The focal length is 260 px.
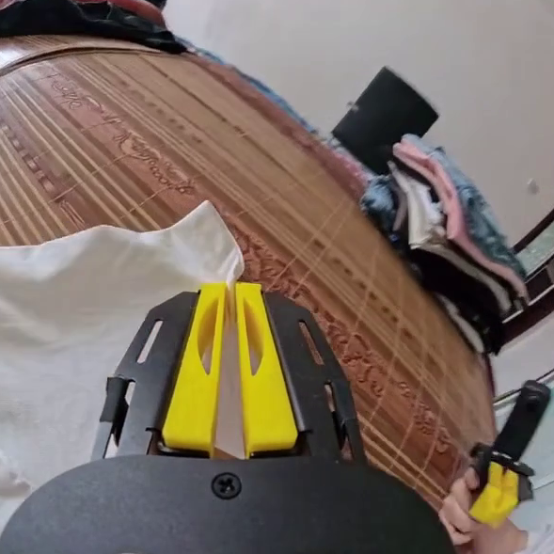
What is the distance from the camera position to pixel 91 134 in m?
0.339

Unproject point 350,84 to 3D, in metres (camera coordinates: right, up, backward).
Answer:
(0.959, 2.243, -2.652)

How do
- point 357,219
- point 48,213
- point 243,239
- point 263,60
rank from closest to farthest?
1. point 48,213
2. point 243,239
3. point 357,219
4. point 263,60

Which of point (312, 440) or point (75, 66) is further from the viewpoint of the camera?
point (75, 66)

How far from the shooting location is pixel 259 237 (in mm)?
434

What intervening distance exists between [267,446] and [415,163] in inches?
40.79

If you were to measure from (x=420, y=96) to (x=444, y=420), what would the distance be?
332.9 centimetres

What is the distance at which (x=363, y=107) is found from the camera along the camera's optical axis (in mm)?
2671

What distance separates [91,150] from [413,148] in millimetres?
1021

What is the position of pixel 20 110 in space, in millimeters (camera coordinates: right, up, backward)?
(-448, 321, -275)

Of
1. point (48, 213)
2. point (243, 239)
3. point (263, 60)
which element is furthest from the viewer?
point (263, 60)

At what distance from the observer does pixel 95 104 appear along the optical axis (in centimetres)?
38.1

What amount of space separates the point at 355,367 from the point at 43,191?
0.529 m

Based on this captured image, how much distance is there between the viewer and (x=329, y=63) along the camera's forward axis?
2.535 metres

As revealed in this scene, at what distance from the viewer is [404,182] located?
0.922 meters

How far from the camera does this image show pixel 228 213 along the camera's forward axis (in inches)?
16.47

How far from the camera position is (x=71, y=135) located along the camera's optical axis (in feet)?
1.032

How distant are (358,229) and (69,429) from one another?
771 mm

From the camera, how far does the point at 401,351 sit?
1.739 ft

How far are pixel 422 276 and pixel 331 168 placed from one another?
50.3 centimetres

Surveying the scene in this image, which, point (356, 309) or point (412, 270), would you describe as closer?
point (356, 309)

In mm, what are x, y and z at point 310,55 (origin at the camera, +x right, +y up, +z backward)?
(516, 2549, -2502)
